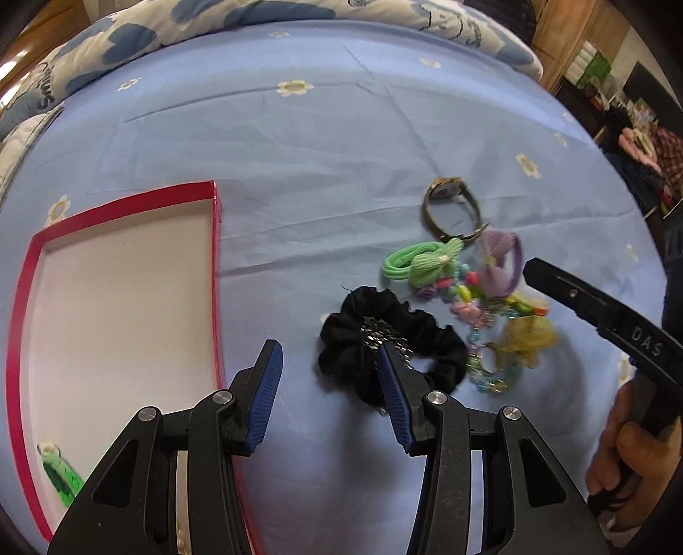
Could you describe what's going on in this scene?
A gripper is held over a bed, with a shallow open box on one side and a small pile of hair ties and beaded accessories on the other. A hand is visible at the right edge, and a patterned pillow or blanket lies at the far end of the bed.
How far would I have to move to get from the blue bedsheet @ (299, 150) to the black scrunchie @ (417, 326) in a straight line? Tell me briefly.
Close to 6.9 inches.
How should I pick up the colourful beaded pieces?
Gently, without tugging the strands
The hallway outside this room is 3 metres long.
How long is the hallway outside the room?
The hallway is 3 metres long.
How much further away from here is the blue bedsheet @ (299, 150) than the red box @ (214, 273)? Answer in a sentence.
It's 3.0 inches farther away.
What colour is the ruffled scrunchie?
Black
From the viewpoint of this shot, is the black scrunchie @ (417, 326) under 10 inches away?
yes
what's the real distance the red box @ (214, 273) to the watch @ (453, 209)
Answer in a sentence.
I'd say 7.6 inches.
